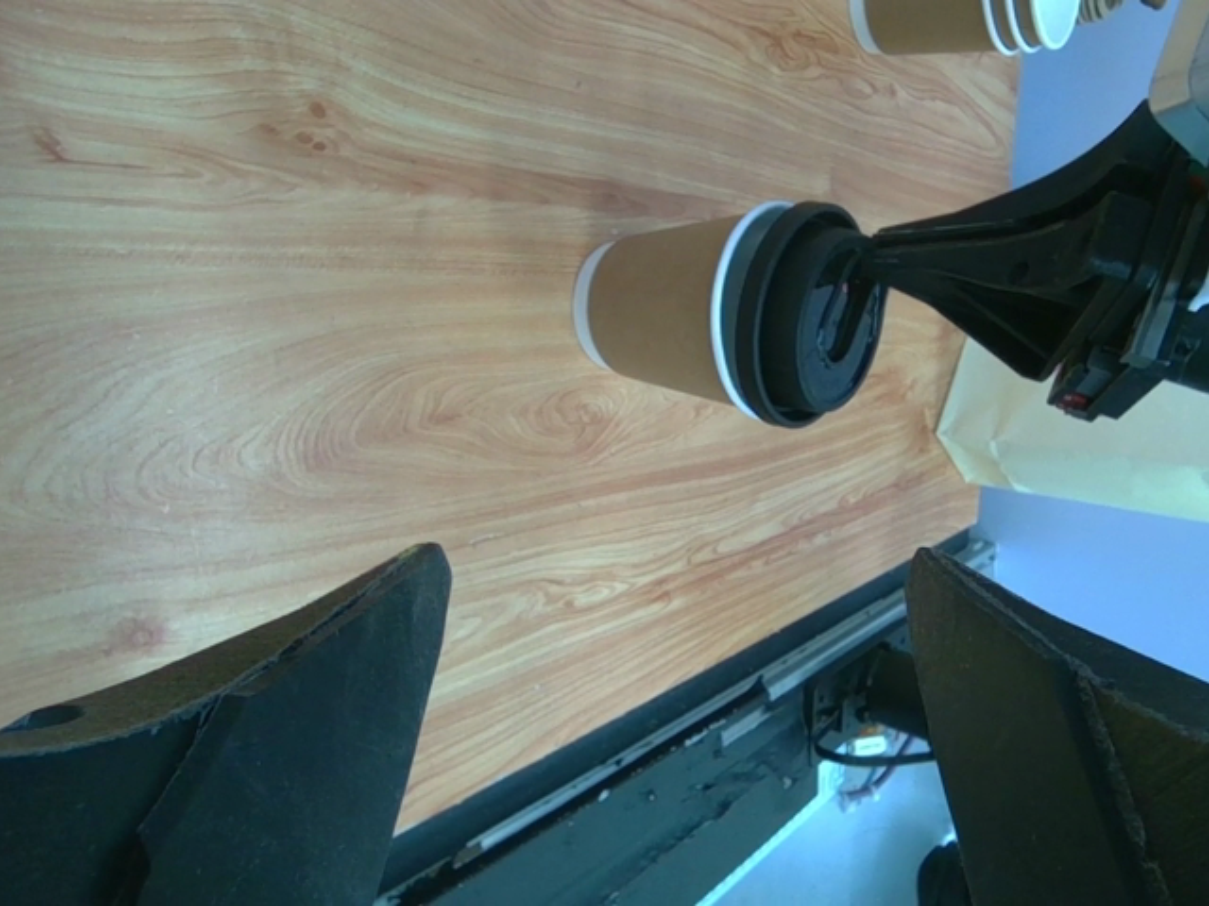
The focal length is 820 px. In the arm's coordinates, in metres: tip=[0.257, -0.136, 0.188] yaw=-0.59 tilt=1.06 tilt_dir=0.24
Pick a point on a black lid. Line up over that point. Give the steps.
Black lid: at (811, 310)
Spot straight below the gripper: (239, 448)
Gap right in the image ≈ 0.154 m
Gap up in the image ≈ 0.047 m
Image right, in the arm's axes = (cos(yaw), sin(yaw)) = (cos(-0.59), sin(-0.59)) = (0.831, -0.556)
Image up, in the arm's axes = (-sin(yaw), cos(yaw)) = (0.556, 0.831)
Move = gap right × image right + gap up × image up = 0.154 × (0.831, -0.556) + 0.047 × (0.556, 0.831) = (0.154, -0.047) m
Goal = tip + move = (0.257, -0.136) + (0.154, -0.047) = (0.411, -0.183) m
Length of the move = √(0.154² + (-0.047)²) = 0.161 m
Lined up to begin with (within 0.02 m)? 0.161 ≥ 0.02, so no
